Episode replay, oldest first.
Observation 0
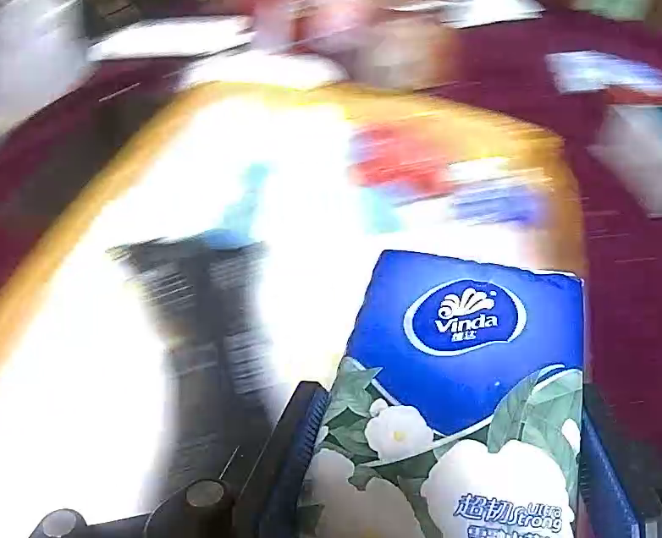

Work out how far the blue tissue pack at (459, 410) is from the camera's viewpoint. about 9.8 centimetres
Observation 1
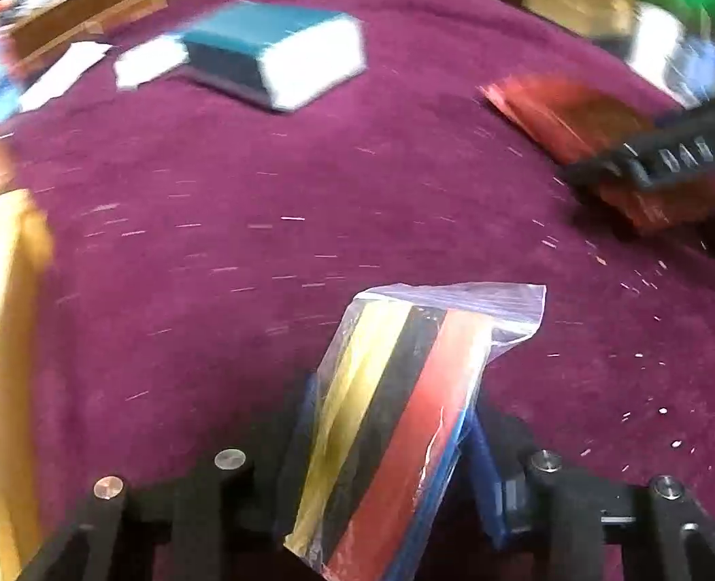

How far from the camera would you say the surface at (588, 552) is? about 5.0 centimetres
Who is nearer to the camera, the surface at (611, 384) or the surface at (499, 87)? the surface at (611, 384)
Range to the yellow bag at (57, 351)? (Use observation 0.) about 21.6 centimetres
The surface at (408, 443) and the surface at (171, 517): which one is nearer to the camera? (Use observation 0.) the surface at (171, 517)
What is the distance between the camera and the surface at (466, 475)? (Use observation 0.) about 8.9 centimetres
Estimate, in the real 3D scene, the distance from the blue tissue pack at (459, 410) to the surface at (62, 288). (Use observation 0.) about 20.2 centimetres
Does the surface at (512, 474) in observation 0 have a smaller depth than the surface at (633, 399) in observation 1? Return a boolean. true
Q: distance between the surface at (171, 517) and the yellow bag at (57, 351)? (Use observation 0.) about 17.5 centimetres
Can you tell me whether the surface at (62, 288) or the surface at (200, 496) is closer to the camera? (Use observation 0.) the surface at (200, 496)
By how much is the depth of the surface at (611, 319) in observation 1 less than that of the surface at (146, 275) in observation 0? 4.3 centimetres
